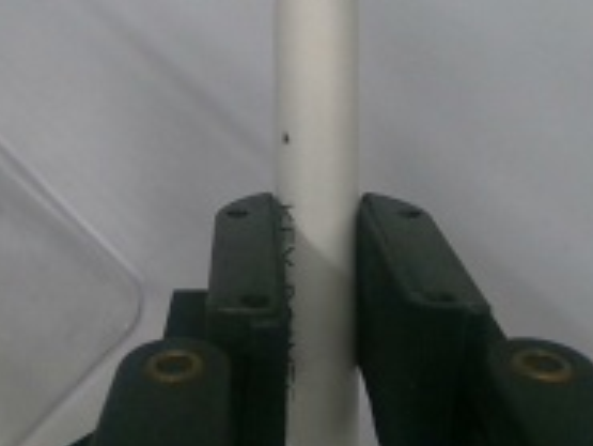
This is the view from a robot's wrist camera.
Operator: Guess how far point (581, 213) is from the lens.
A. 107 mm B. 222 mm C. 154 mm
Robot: C
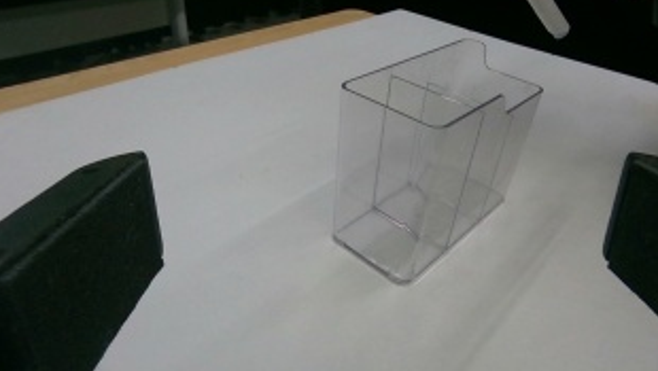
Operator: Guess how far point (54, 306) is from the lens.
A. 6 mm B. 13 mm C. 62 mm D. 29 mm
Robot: C
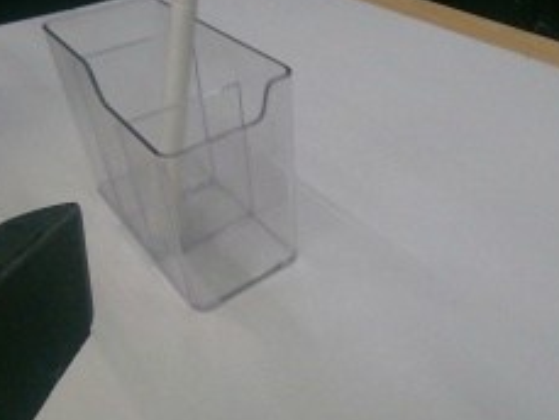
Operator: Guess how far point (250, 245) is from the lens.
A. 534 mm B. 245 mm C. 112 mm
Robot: B
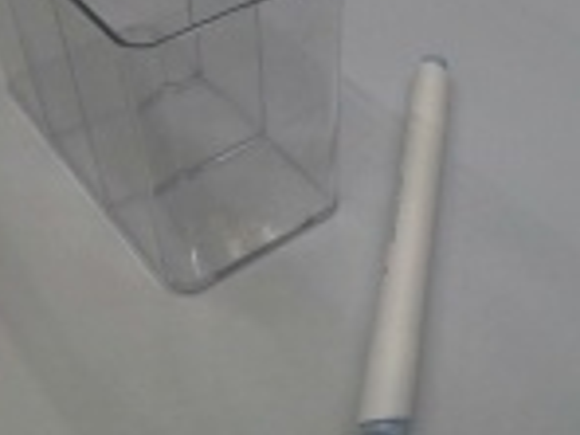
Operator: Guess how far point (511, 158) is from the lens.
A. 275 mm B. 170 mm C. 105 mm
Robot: A
